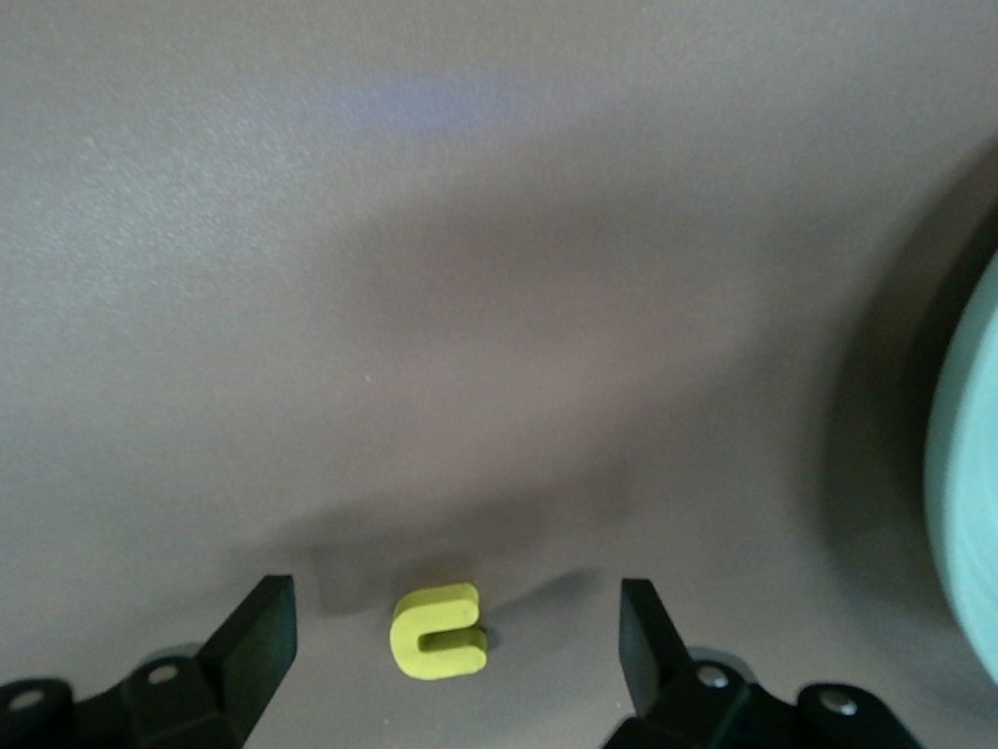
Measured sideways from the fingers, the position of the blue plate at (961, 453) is 110 millimeters right.
